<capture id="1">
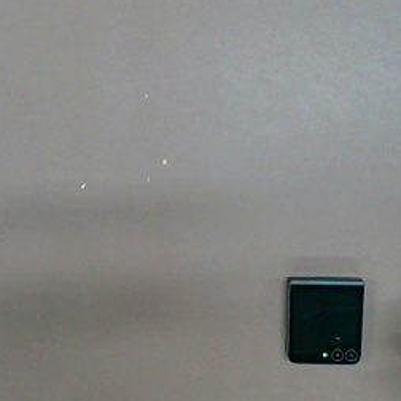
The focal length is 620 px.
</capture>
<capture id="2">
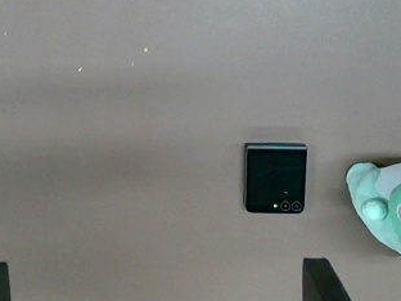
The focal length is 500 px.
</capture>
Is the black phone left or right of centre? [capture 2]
Right
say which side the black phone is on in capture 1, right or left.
Right
